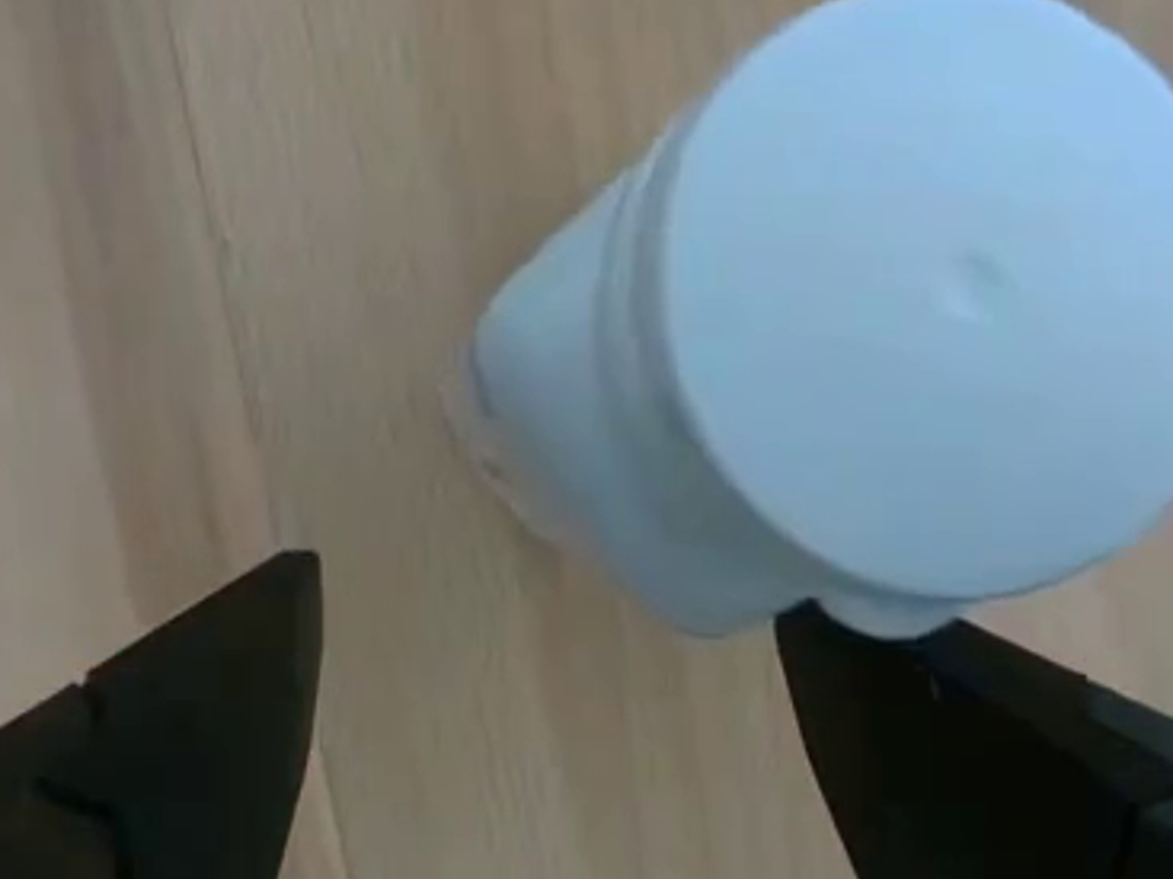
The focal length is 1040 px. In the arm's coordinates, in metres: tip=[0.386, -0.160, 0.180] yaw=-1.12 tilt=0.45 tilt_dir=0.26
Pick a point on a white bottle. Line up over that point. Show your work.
White bottle: at (851, 362)
Spot straight below the gripper: (521, 569)
Offset right in the image ≈ 0.009 m
Offset up in the image ≈ 0.019 m
Image right, in the arm's axes = (cos(yaw), sin(yaw)) = (cos(-1.12), sin(-1.12)) = (0.436, -0.900)
Image up, in the arm's axes = (-sin(yaw), cos(yaw)) = (0.900, 0.436)
Move = offset right × image right + offset up × image up = 0.009 × (0.436, -0.900) + 0.019 × (0.900, 0.436) = (0.021, 0.000) m
Goal = tip + move = (0.386, -0.160) + (0.021, 0.000) = (0.407, -0.160) m
Distance to move = √(0.021² + 0.000²) = 0.021 m
Lined up already (within 0.02 m)? 0.021 ≥ 0.02, so no
